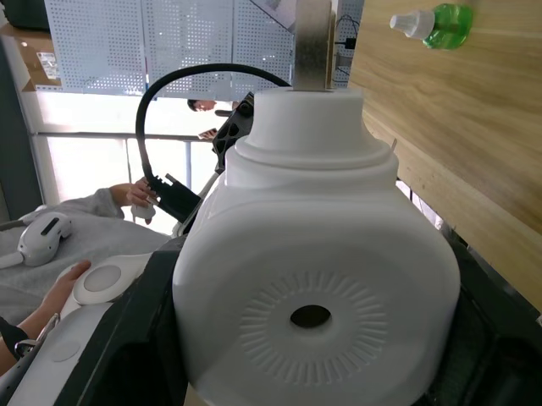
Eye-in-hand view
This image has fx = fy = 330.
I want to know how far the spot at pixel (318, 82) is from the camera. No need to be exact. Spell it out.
Sixty-six millimetres

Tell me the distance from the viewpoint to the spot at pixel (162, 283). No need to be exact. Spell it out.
Sixty-eight millimetres

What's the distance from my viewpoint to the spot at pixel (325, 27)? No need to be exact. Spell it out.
Sixty-two millimetres

